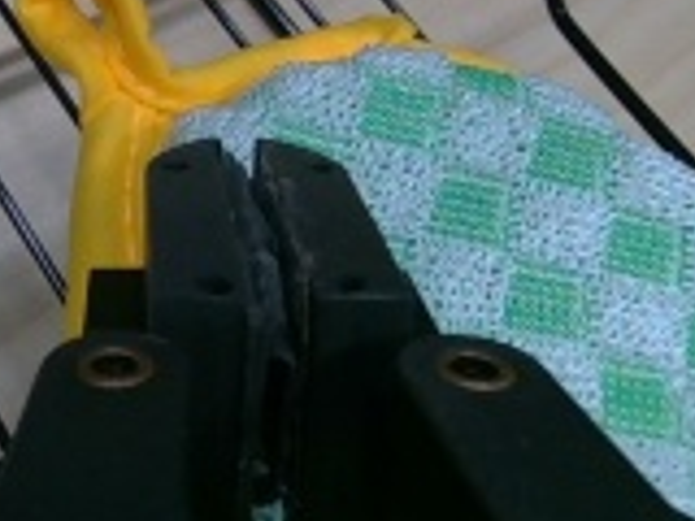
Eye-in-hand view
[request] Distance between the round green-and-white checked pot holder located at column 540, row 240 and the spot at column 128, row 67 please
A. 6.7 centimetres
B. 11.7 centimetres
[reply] A. 6.7 centimetres
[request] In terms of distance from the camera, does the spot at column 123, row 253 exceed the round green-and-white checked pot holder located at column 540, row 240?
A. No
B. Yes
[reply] A. No
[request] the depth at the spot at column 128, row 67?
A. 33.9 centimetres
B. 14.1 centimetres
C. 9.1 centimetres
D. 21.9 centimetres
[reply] B. 14.1 centimetres
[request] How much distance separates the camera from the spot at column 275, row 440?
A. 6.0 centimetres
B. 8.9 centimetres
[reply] B. 8.9 centimetres
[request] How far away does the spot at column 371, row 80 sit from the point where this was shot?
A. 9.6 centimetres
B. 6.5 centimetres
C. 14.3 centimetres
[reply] C. 14.3 centimetres
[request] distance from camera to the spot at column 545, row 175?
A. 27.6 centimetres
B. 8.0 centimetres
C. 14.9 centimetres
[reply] C. 14.9 centimetres
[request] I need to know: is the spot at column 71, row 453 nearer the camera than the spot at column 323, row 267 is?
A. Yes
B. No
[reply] A. Yes
